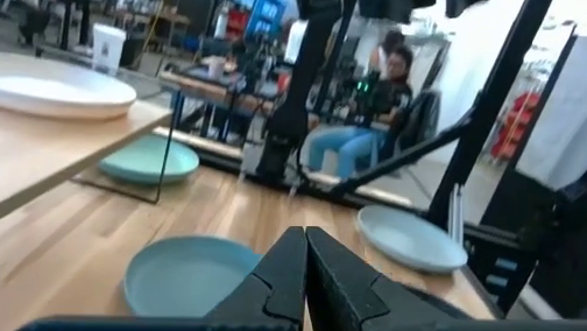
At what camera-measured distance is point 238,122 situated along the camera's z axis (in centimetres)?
200.6

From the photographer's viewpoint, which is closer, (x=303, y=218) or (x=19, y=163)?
(x=19, y=163)

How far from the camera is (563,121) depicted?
2666 mm

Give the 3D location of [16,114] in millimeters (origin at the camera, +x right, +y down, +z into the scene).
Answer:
(-258, -47, 338)

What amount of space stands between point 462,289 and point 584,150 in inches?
95.56

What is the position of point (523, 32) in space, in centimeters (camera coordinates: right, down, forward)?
(41.8, -24.2, 71.2)

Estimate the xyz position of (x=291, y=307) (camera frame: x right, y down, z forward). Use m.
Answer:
(0.000, 0.023, 0.061)

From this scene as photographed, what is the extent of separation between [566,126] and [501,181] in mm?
616

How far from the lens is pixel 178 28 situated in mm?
4366

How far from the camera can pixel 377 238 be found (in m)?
0.63

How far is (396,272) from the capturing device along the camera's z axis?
1.932 feet

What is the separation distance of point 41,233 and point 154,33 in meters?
4.38

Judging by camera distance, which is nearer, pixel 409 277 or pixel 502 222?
pixel 409 277

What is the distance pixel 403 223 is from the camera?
2.514 ft

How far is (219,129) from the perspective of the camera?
2.14 metres

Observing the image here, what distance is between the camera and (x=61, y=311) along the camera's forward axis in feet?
1.07

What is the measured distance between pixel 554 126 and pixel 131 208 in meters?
3.02

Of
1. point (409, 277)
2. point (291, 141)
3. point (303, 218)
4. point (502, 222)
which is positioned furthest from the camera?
point (502, 222)

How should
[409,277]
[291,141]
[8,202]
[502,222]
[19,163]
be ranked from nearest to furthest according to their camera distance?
[8,202] < [19,163] < [409,277] < [291,141] < [502,222]

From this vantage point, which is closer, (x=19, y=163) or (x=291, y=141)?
(x=19, y=163)

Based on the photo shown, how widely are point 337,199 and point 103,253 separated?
48.7 centimetres

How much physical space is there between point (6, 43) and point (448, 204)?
4660mm

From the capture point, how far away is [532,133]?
9.583ft
